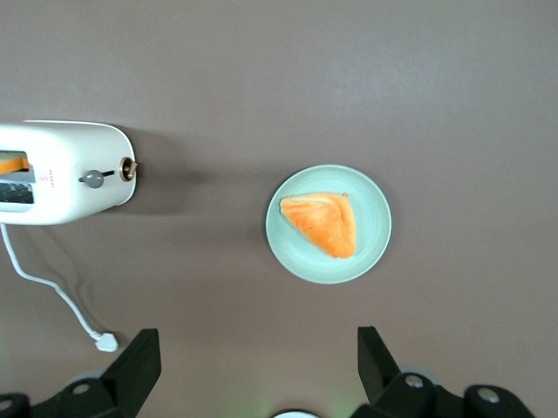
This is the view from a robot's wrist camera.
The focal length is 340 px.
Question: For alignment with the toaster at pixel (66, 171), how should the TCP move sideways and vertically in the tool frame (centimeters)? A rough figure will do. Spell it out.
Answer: left: twenty-six centimetres, then up: seven centimetres

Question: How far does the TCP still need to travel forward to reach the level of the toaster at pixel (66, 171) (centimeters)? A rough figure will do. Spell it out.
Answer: twenty-seven centimetres

